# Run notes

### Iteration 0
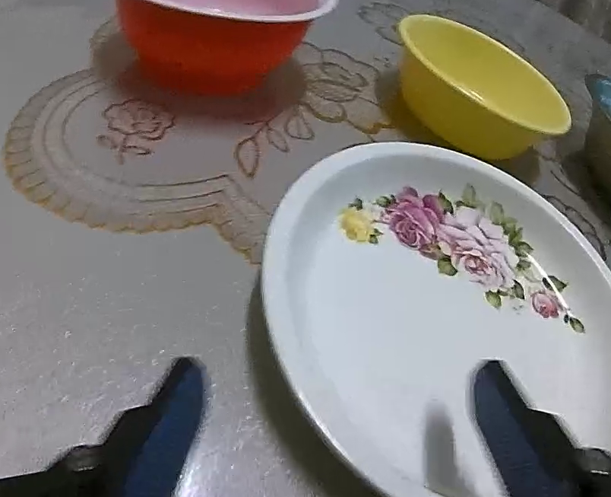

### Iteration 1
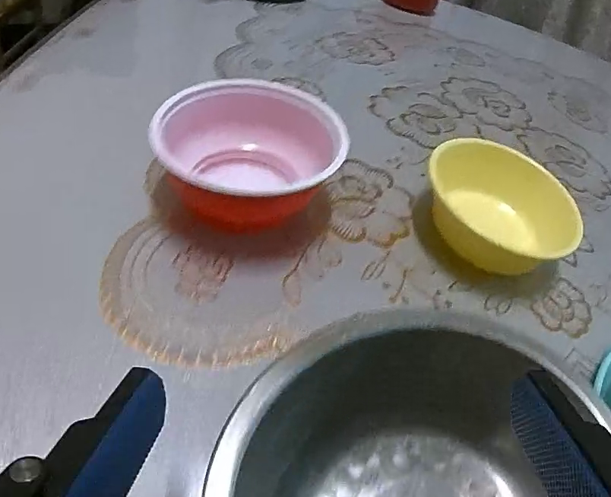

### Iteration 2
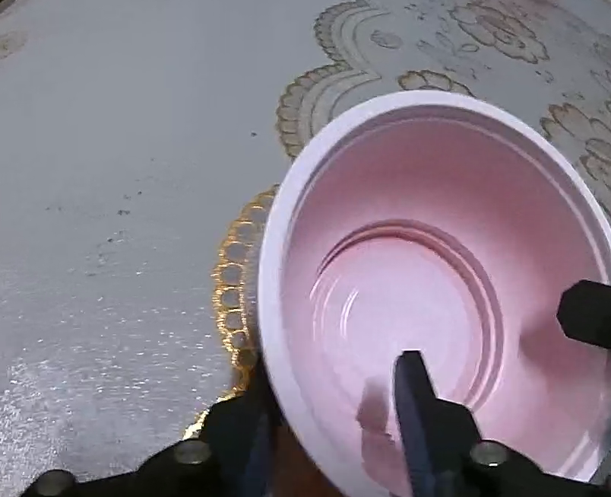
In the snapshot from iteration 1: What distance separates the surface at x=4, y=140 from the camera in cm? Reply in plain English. The distance between the lens and the surface at x=4, y=140 is 30.5 centimetres.
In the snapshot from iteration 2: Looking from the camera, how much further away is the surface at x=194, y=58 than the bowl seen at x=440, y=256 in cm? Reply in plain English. Depth-wise, the surface at x=194, y=58 exceeds the bowl seen at x=440, y=256 by 6.6 centimetres.
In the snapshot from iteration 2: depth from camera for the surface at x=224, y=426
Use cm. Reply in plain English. The photo places the surface at x=224, y=426 at a depth of 9.0 centimetres.
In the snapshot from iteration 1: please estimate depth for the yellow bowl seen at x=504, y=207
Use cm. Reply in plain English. The yellow bowl seen at x=504, y=207 has a depth from the camera of 33.6 centimetres.
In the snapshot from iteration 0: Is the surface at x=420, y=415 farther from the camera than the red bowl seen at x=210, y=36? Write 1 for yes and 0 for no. 0
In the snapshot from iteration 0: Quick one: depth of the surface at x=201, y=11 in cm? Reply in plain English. The distance between the lens and the surface at x=201, y=11 is 16.0 centimetres.
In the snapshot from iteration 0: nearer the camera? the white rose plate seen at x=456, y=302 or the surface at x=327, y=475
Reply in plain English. Of the two, the white rose plate seen at x=456, y=302 and the surface at x=327, y=475, the one nearest the camera is the surface at x=327, y=475.
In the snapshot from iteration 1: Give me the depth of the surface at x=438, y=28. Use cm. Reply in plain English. Measured from the camera, the surface at x=438, y=28 is 61.3 centimetres away.
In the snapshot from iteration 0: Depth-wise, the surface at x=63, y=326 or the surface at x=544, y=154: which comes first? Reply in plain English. For the surface at x=63, y=326 versus the surface at x=544, y=154, closer to the camera is the surface at x=63, y=326.
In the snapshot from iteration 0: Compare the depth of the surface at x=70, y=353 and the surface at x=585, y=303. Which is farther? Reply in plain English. Of the surface at x=70, y=353 and the surface at x=585, y=303, the one farther from the camera is the surface at x=585, y=303.
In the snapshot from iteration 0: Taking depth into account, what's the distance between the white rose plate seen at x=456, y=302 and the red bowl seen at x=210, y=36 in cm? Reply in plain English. The real-world distance between the white rose plate seen at x=456, y=302 and the red bowl seen at x=210, y=36 is approximately 14.3 centimetres.
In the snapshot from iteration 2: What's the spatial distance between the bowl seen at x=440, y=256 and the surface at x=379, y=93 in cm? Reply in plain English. The bowl seen at x=440, y=256 and the surface at x=379, y=93 are 11.9 centimetres apart.
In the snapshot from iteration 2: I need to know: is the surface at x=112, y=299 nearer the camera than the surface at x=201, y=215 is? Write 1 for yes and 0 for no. 1
